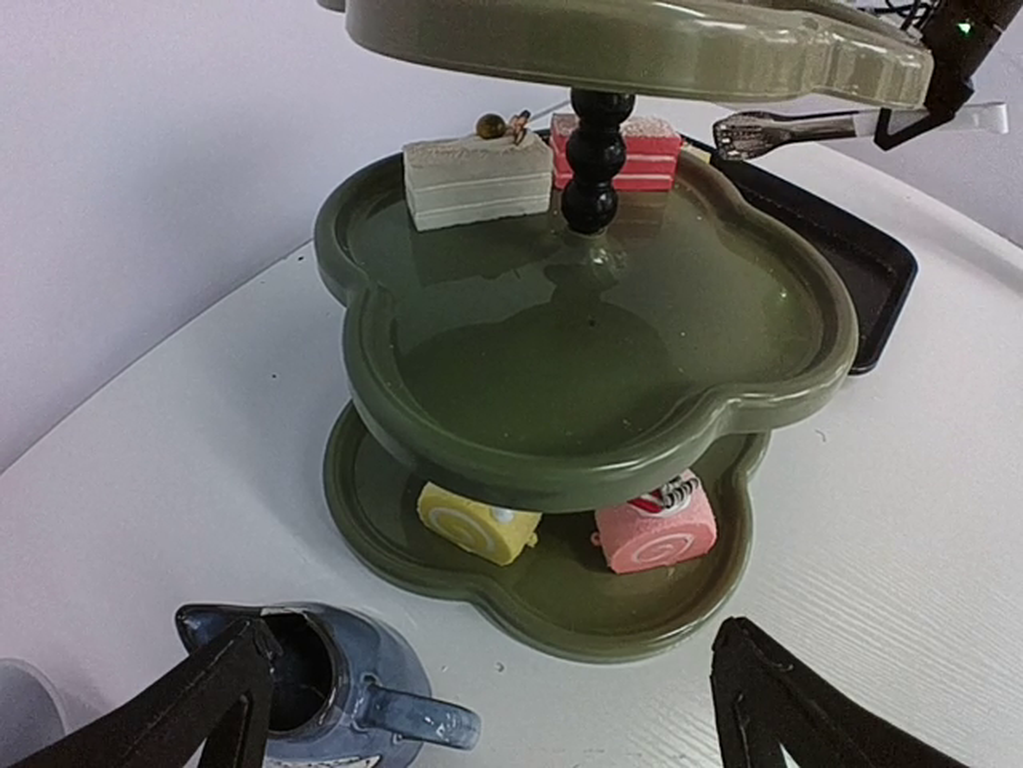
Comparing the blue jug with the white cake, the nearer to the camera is the blue jug.
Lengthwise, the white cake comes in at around 0.069 meters.
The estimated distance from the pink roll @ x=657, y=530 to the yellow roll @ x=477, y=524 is 0.085 meters.
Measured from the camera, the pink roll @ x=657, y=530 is 0.239 meters away.
